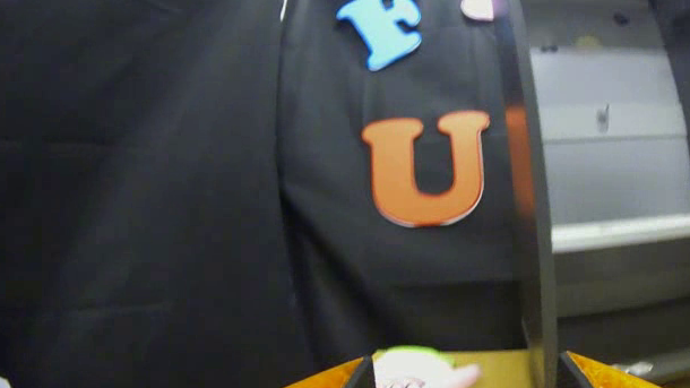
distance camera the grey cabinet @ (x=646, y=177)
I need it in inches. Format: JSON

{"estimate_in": 19.0}

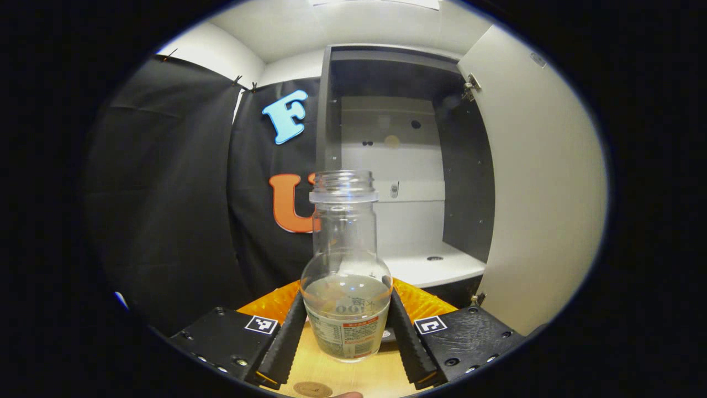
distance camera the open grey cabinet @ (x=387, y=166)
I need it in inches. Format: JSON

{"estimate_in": 22.3}

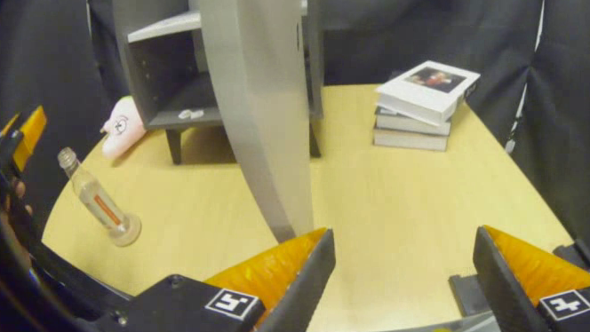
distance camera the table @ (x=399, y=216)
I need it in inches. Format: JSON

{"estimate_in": 16.5}

